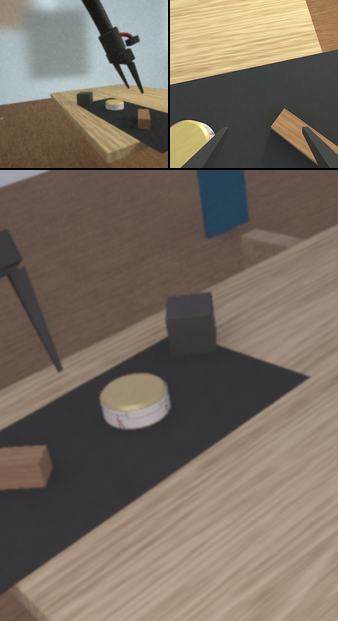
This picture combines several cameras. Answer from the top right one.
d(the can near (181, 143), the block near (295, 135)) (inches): 7
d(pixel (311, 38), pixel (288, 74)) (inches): 4
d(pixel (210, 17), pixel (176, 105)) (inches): 9
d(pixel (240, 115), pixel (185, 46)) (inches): 8
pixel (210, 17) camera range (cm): 38
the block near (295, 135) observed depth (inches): 9
